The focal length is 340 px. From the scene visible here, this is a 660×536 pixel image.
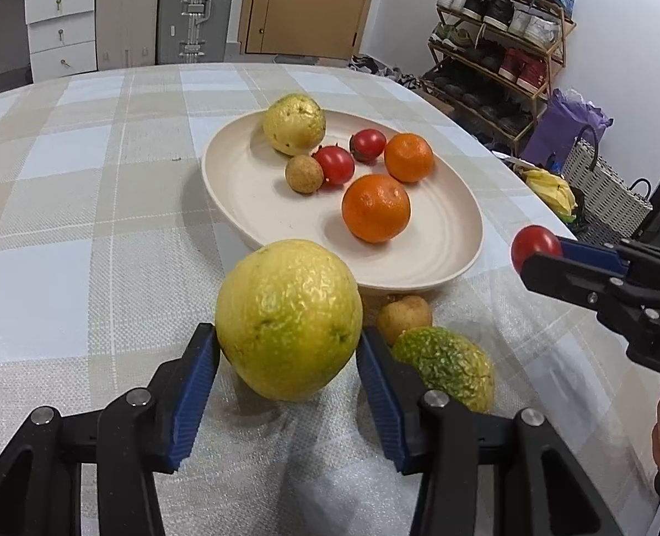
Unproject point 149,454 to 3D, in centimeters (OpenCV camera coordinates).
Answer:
(-3.9, 4.3, 6.0)

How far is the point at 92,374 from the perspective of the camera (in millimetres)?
116

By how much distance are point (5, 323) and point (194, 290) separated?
10.7 cm

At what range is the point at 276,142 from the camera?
0.235 meters

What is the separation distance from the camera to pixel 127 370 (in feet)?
0.405

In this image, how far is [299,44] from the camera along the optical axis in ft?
6.516

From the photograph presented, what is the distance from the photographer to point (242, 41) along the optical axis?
178.8cm

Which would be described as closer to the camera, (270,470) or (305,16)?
(270,470)

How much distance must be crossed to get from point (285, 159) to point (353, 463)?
21.3 cm

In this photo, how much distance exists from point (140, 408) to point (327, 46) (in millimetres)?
2606

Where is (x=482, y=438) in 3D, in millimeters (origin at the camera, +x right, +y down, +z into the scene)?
(40, 44, 73)

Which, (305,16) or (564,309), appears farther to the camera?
(305,16)

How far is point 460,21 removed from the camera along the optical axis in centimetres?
135.9

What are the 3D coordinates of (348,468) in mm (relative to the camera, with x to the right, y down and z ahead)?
(10, 84, 124)

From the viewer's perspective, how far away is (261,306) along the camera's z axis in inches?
3.89

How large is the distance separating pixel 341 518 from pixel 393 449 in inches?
2.50

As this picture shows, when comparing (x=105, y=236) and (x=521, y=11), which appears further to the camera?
(x=521, y=11)

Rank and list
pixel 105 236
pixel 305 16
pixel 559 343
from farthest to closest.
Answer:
pixel 305 16 > pixel 559 343 > pixel 105 236

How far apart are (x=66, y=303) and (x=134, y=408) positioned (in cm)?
10.5

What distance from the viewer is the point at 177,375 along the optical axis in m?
0.086

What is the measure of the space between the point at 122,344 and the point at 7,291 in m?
0.081

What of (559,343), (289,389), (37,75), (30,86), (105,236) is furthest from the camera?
(37,75)

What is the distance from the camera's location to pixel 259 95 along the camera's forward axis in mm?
338
